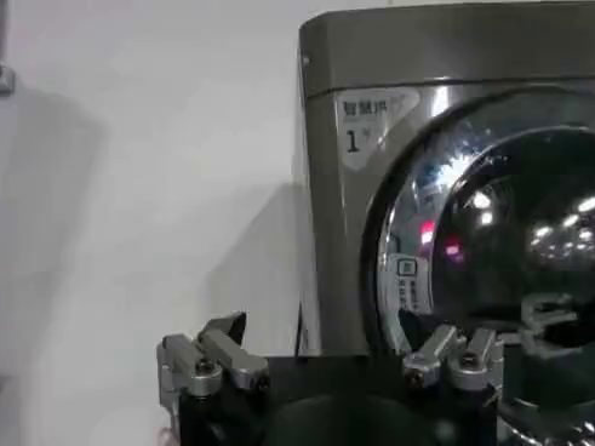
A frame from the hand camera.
Input: Do you think the dryer at [490, 49] or the spot at pixel [258, 189] is closer to the camera?
Output: the dryer at [490, 49]
Input: Between the door at [551, 244] and the wall at [102, 182], which is at greater depth?
Output: the wall
Input: Estimate, in the real 3D scene, the distance from the dryer at [490, 49] to the door at [551, 244]. Answer in m.
Output: around 0.33 m
Input: 2 m — is the spot at pixel [132, 186] closer than that to the camera? Reply YES or NO.
Output: YES
Input: What distance separates the wall at [102, 182] from the spot at pixel [412, 27]? Answer in m.
Output: around 1.32 m
Input: Could you work out the distance between the spot at pixel [152, 322] and the spot at pixel [132, 186]? Answer in m.
Output: around 0.53 m
Input: Can you tell me which is farther away, the spot at pixel [79, 141] or the spot at pixel [412, 27]?
Output: the spot at pixel [79, 141]
Input: In the actual world, the spot at pixel [135, 97] is how far from the spot at pixel [167, 170]? Answer in m.
Output: around 0.35 m
